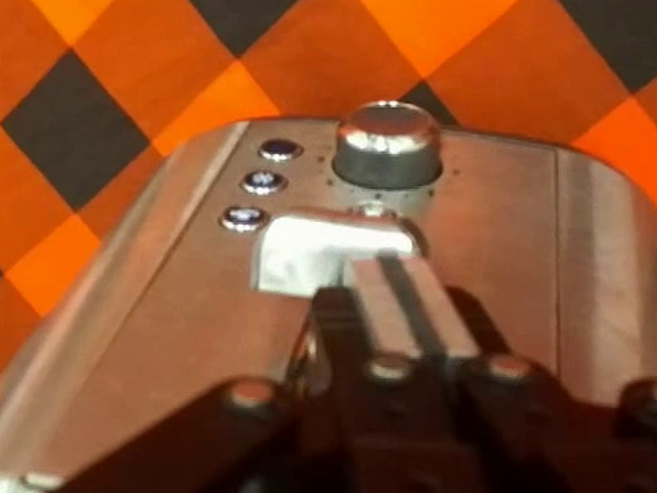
Query: I'd like the distance from the camera to the shiny push lever at (320, 251).
[A] 193 millimetres
[B] 123 millimetres
Result: [A]
Query: I'd like the distance from the camera to the round knob at (388, 146).
[A] 157 millimetres
[B] 230 millimetres
Result: [B]
Query: I'd like the distance from the camera to the spot at (146, 43).
[A] 294 millimetres
[B] 894 millimetres
[C] 512 millimetres
Result: [A]
Query: I'd like the distance from the camera to the spot at (611, 326).
[A] 119 millimetres
[B] 194 millimetres
Result: [B]
Query: I'd like the distance from the camera to the spot at (430, 59).
[A] 508 millimetres
[B] 934 millimetres
[C] 276 millimetres
Result: [C]
Query: I'd like the distance from the camera to the spot at (150, 126).
[A] 2390 millimetres
[B] 305 millimetres
[C] 605 millimetres
[D] 1203 millimetres
Result: [B]
Query: Please estimate how far the shiny push lever at (320, 251) lies from the round knob at (388, 146).
[A] 47 millimetres
[B] 33 millimetres
Result: [A]
